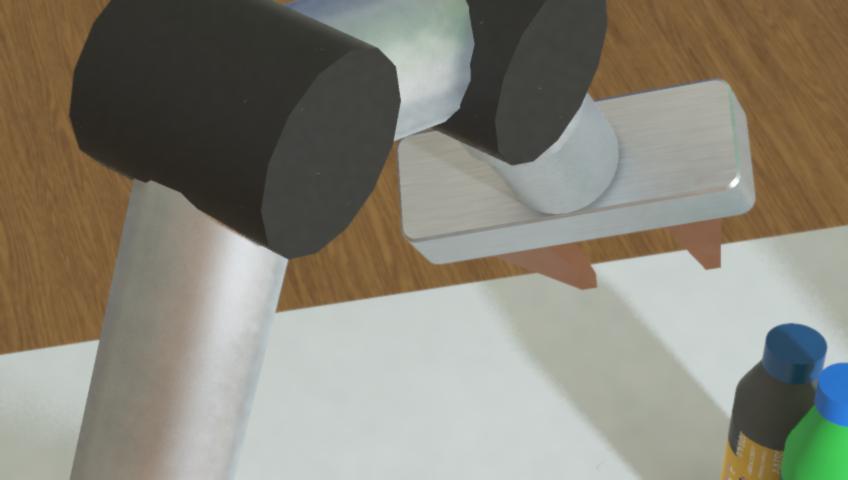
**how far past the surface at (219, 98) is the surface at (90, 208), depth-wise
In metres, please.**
about 2.15 m

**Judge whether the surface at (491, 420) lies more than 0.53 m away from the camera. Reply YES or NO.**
YES

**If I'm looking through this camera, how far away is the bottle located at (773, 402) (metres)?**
about 1.18 m

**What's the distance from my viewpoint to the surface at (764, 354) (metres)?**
about 1.18 m

